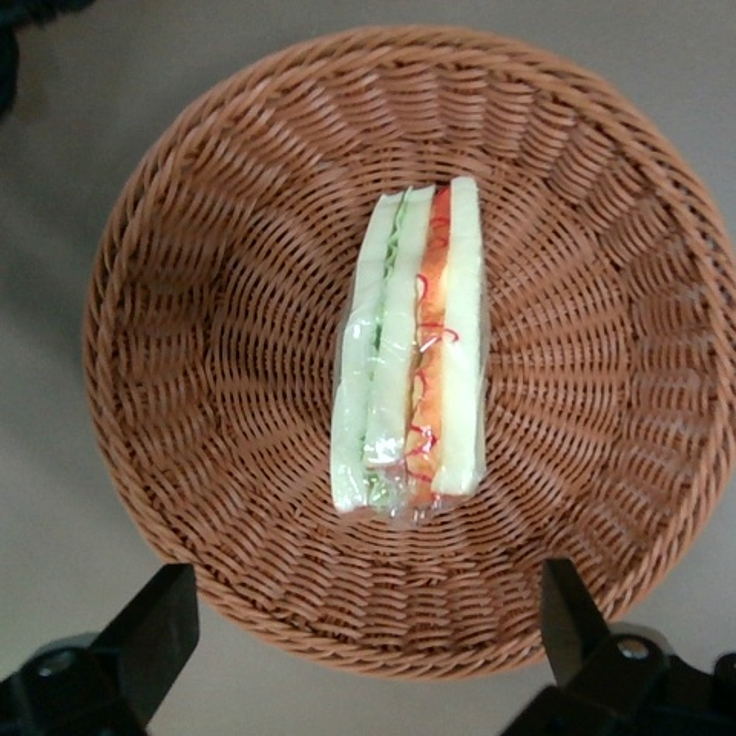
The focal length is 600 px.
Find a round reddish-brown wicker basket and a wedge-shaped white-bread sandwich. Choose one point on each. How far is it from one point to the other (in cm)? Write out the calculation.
Round reddish-brown wicker basket: pixel (627, 232), depth: about 26.7 cm
Wedge-shaped white-bread sandwich: pixel (413, 351), depth: about 21.4 cm
Offset in the image plane: about 10.9 cm
Depth offset = 26.7 - 21.4 = 5.3 cm
Total distance = sqrt(offset in the image plane^2 + depth offset^2) = sqrt(10.9^2 + 5.3^2) = 12.1 cm
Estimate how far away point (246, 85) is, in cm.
23.9
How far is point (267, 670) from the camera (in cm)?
35.7
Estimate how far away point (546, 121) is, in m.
0.248
